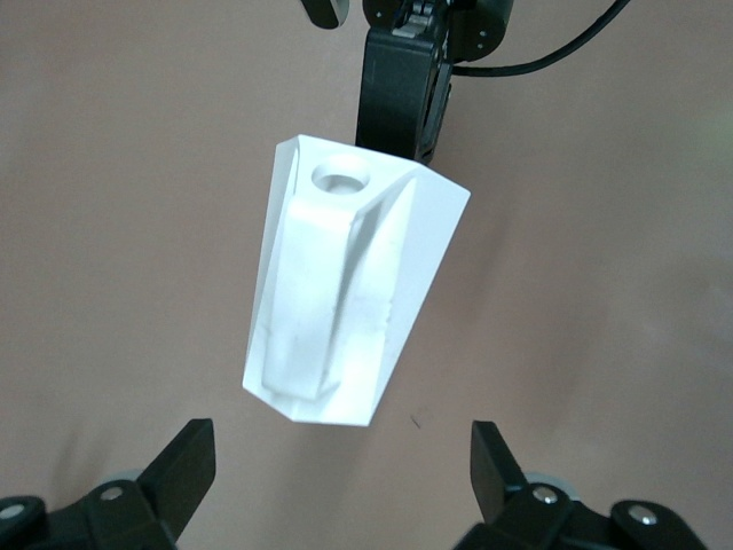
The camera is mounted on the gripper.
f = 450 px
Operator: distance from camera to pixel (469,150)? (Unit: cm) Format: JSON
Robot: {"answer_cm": 54.5}
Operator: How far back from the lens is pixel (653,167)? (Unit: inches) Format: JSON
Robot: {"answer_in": 22.1}
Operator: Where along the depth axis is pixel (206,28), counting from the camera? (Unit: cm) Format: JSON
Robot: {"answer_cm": 52.0}
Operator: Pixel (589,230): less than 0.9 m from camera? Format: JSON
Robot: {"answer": true}
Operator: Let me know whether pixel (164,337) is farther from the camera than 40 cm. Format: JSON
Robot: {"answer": true}
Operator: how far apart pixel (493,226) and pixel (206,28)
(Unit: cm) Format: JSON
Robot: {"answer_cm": 41.7}
